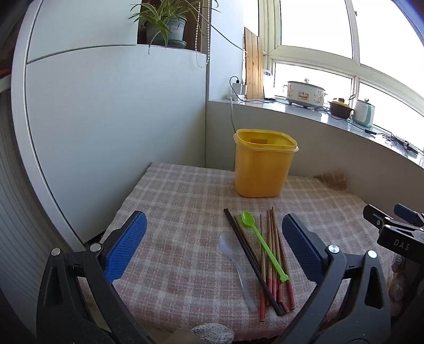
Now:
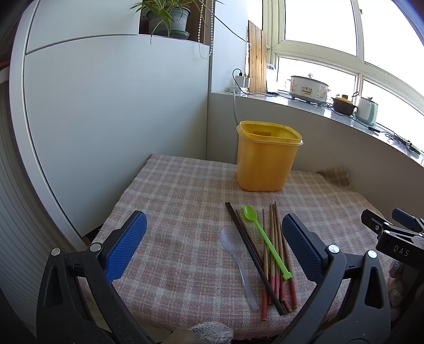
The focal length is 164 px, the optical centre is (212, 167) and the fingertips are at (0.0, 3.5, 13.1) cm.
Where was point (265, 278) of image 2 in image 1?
[262, 281]
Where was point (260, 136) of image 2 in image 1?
[256, 144]
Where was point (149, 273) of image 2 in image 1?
[150, 277]
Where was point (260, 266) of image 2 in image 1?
[257, 269]
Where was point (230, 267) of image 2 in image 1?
[229, 271]
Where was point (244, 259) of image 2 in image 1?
[242, 262]
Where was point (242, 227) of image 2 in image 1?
[240, 233]
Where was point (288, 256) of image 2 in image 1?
[285, 260]
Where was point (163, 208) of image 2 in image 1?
[163, 215]
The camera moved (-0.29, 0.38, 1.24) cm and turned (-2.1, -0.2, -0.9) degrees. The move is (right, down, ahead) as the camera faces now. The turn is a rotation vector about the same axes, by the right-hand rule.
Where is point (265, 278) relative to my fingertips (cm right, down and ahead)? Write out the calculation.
Same point in image 1: (262, 281)
Lens distortion: too large to triangulate
Depth by eye ~ 19.7 cm
Right of the camera ~ 8.0 cm
Down from the camera ~ 16.9 cm
Offset = (right, down, depth) - fingertips = (8.0, 16.9, 19.7) - (0.0, 3.5, 13.1) = (8.0, 13.4, 6.6) cm
If I closed now, would that point be between the fingertips? no
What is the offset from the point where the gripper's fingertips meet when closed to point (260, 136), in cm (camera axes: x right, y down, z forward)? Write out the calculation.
Same point in image 1: (256, 144)
Lens distortion: small
Without the rotation = (256, 144) rotated by (2.1, 0.2, 0.9) degrees = (257, 139)
Shift in x = 257 - 260 = -3 px, too small to triangulate
Depth by eye ~ 35.3 cm
Right of the camera ~ 10.7 cm
Down from the camera ~ -6.9 cm
Offset = (right, down, depth) - fingertips = (10.7, -6.9, 35.3) - (0.0, 3.5, 13.1) = (10.7, -10.4, 22.2) cm
If I closed now, would that point be between the fingertips? no
